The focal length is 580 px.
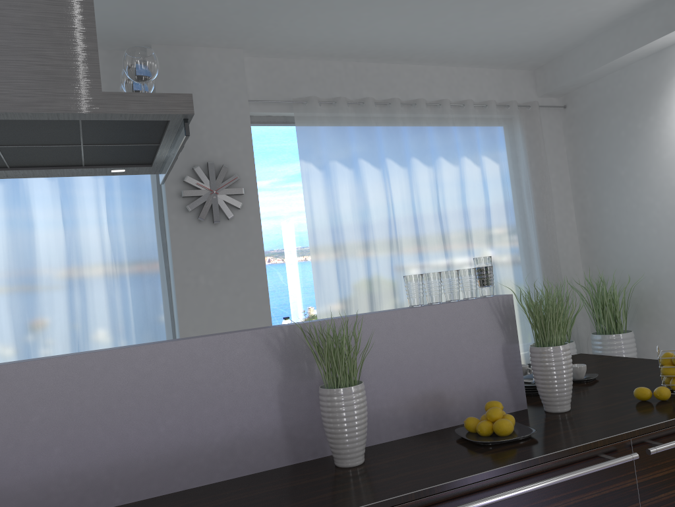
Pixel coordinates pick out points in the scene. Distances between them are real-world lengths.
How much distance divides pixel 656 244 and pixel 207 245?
4.16 m

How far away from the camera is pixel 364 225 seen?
5363mm

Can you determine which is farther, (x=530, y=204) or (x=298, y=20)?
(x=530, y=204)

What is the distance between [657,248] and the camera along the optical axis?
5543 millimetres

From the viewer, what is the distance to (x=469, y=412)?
7.11ft

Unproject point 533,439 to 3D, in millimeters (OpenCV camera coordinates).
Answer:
(624, 592, 1860)

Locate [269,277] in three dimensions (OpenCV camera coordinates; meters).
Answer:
(-0.60, 0.21, 5.18)

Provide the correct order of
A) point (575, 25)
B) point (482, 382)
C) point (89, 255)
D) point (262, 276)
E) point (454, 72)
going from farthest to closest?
point (454, 72) > point (575, 25) > point (262, 276) > point (89, 255) > point (482, 382)

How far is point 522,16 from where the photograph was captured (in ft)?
16.3

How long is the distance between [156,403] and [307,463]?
52cm

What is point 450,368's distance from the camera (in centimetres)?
216

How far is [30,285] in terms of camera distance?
4284 millimetres

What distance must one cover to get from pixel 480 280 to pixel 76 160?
1705mm

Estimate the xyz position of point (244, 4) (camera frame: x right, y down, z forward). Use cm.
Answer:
(-68, -180, 423)

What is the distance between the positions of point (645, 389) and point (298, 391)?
4.25 ft

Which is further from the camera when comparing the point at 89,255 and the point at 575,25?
the point at 575,25

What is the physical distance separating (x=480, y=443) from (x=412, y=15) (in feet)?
12.5

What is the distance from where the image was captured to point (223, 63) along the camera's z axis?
4.91 metres

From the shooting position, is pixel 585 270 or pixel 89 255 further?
pixel 585 270

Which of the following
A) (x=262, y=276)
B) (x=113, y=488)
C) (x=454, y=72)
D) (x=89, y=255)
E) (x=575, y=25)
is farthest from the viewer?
(x=454, y=72)

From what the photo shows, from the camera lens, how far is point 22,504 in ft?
5.24

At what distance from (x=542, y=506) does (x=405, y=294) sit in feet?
12.5

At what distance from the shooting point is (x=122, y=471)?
5.58 feet
